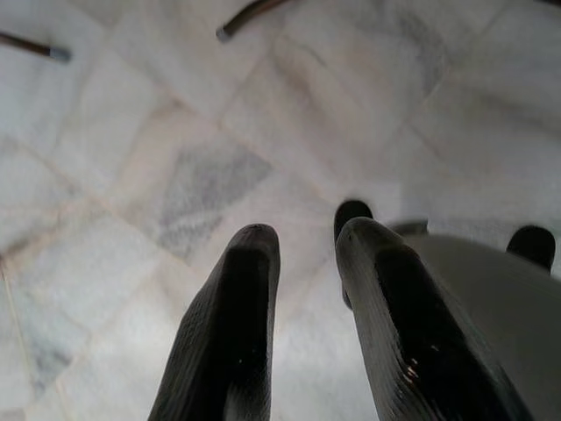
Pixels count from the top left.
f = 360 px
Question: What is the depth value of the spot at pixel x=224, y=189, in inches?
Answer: 26.1 inches.

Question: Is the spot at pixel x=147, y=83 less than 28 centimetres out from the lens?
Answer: No.

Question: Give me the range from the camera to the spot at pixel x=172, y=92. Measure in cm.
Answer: 67.1 centimetres.

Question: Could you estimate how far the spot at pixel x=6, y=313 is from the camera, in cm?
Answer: 72.4 centimetres.

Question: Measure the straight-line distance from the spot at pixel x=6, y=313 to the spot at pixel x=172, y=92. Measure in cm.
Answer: 56.4 centimetres.

